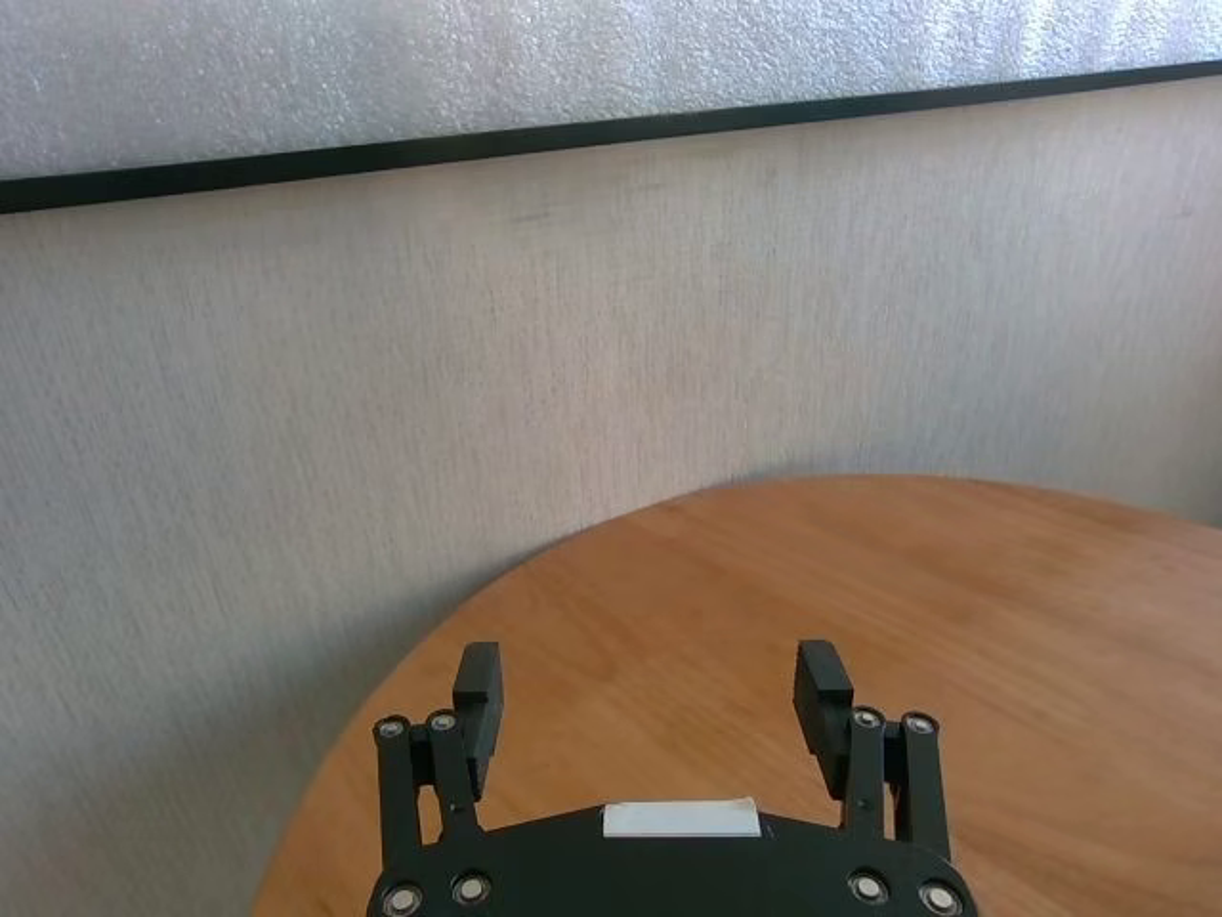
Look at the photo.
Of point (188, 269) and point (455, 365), point (455, 365) is lower.
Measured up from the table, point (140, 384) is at 0.158 meters.
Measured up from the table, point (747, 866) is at 0.179 meters.
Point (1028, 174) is 0.178 meters above the table.
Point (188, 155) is 0.252 meters above the table.
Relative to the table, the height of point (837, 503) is 0.000 meters.
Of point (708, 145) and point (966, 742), point (708, 145) is higher.
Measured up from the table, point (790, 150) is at 0.219 meters.
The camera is 0.276 meters above the table.
